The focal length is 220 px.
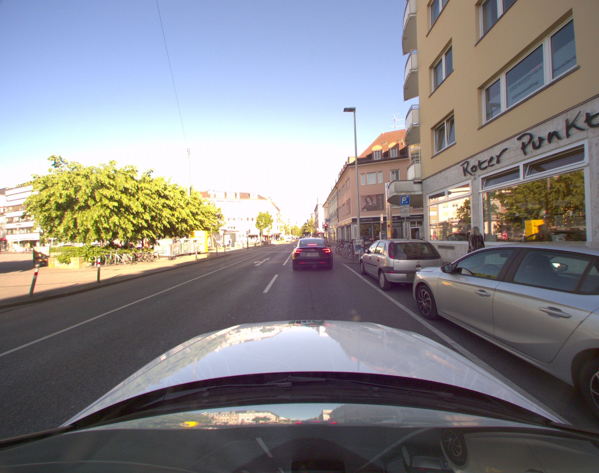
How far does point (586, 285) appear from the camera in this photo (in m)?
1.99

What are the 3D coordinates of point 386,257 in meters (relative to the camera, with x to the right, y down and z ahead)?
(2.27, 0.60, 6.18)

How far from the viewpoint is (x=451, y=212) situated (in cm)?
1220

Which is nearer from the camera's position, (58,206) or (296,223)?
(58,206)

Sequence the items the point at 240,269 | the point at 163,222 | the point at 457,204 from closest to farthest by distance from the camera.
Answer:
the point at 240,269
the point at 457,204
the point at 163,222

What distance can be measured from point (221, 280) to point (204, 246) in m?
17.4

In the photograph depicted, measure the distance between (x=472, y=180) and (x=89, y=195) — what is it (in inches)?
792

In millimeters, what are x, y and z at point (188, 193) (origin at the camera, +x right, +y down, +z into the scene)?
(-11900, -4227, 23242)

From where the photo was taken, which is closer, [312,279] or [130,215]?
[312,279]

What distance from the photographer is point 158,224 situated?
1787cm

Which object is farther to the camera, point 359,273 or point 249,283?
point 359,273

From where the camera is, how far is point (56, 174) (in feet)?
45.3

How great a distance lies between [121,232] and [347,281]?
15059mm

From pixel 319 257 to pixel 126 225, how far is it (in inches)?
532

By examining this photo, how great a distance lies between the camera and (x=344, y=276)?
8368mm

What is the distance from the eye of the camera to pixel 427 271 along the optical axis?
4119 mm

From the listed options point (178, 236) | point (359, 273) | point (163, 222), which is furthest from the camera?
point (178, 236)

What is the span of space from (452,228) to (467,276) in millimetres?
8782

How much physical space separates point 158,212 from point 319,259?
14779 millimetres

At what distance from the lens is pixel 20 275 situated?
10.9m

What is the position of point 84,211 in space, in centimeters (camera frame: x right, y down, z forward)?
(-1364, -146, 1396)

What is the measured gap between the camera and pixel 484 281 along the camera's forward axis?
2.84 metres

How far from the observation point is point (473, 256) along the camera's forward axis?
3309 mm
